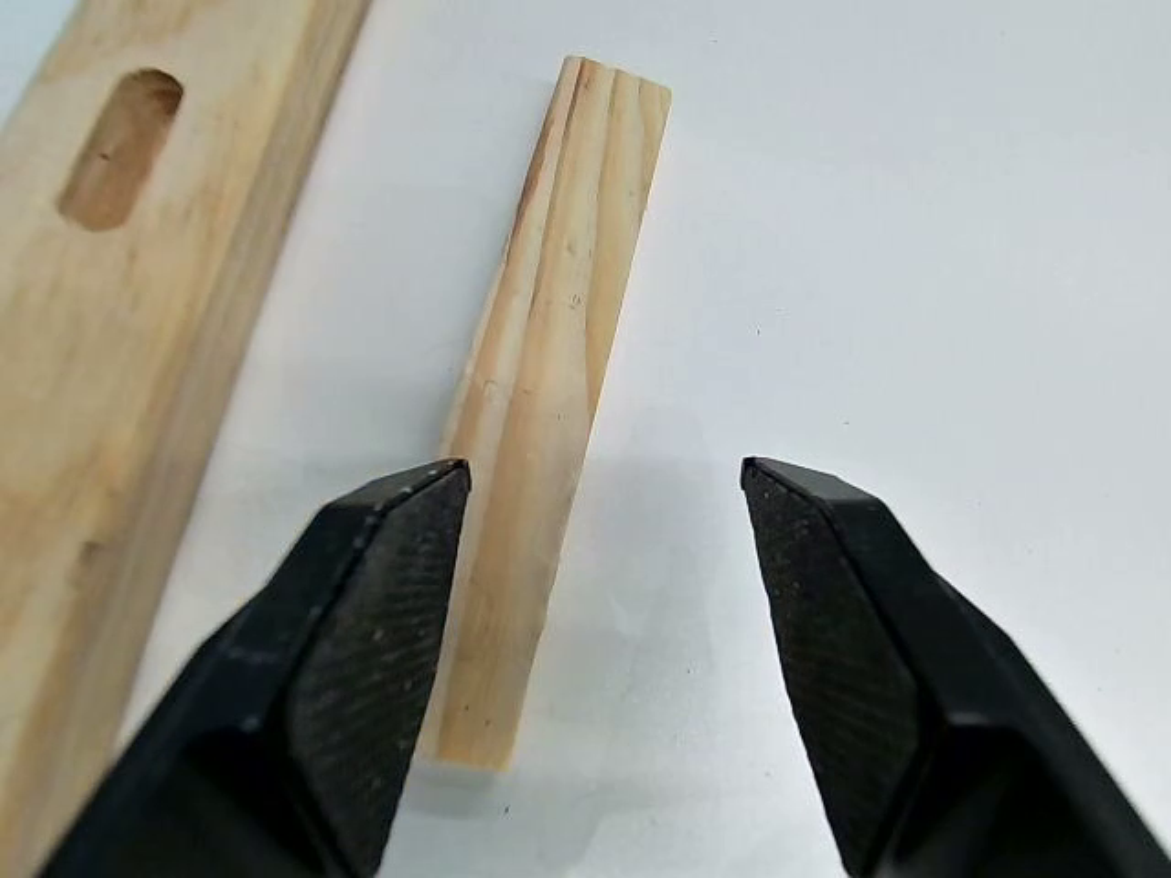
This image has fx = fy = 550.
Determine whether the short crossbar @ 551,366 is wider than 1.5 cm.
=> yes
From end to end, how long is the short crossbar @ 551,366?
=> about 15.2 cm
